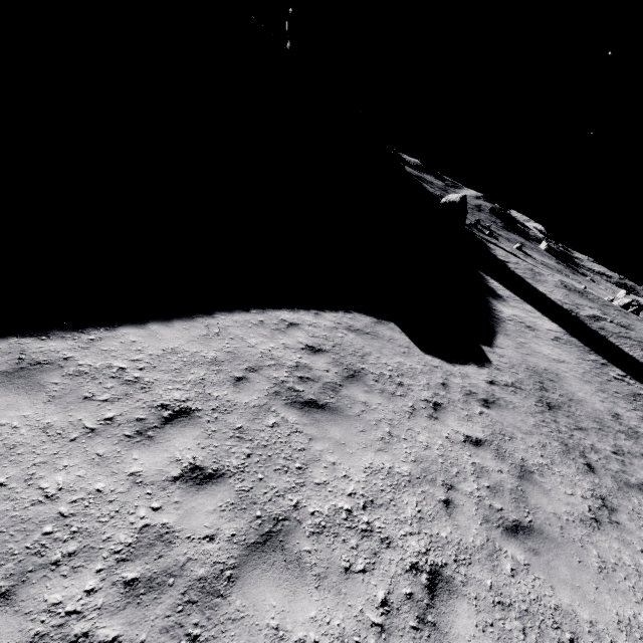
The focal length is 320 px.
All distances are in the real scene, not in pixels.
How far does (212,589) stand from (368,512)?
2245mm

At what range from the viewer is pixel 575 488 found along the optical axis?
7.19 meters

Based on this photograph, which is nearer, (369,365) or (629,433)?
(369,365)

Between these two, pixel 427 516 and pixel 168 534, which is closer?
pixel 168 534

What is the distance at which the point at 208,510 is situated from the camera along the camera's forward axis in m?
3.85

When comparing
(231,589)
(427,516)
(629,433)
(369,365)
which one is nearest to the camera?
(231,589)

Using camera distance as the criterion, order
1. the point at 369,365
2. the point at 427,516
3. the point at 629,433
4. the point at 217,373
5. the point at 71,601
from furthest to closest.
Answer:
the point at 629,433
the point at 369,365
the point at 217,373
the point at 427,516
the point at 71,601

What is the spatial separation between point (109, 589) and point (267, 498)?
1.80 m

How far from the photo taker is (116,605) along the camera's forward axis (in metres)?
2.88

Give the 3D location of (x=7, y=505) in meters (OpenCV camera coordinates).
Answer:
(-3.12, 1.83, 3.20)

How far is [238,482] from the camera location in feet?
14.0

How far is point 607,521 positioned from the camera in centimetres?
662

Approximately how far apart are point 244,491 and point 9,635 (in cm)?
223

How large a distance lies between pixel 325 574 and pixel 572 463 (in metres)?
7.71

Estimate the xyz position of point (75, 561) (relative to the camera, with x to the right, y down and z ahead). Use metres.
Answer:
(-2.32, 2.26, 3.03)

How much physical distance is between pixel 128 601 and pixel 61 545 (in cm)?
85

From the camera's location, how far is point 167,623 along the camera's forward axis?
9.51 ft

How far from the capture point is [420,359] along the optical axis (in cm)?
983

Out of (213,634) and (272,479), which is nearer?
(213,634)

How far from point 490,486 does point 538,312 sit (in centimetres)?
2007

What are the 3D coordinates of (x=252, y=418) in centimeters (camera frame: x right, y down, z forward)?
(-113, 160, 529)

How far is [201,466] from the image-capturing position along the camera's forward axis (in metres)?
4.27

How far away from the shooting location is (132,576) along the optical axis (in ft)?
10.1
